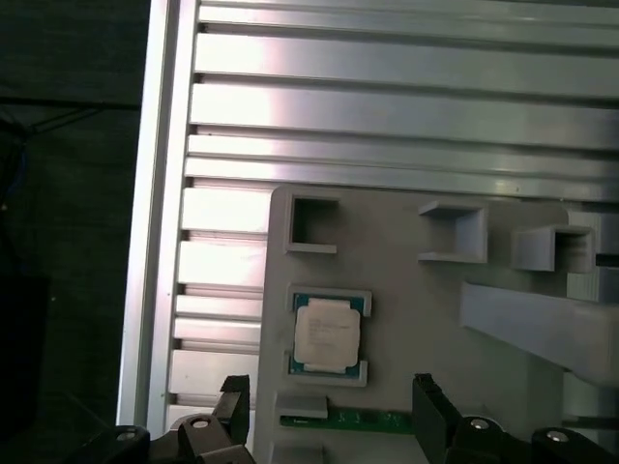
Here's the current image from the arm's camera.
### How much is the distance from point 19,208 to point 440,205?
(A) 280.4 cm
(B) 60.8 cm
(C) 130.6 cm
C

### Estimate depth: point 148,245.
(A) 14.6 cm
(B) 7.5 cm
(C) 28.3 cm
C

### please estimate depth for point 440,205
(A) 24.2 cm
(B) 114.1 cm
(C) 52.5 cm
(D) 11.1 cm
A

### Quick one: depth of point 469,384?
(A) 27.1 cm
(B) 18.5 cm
A

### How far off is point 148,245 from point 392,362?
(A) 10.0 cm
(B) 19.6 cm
B

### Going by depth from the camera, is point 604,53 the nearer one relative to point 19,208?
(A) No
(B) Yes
B

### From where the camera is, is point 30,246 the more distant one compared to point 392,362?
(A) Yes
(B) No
A

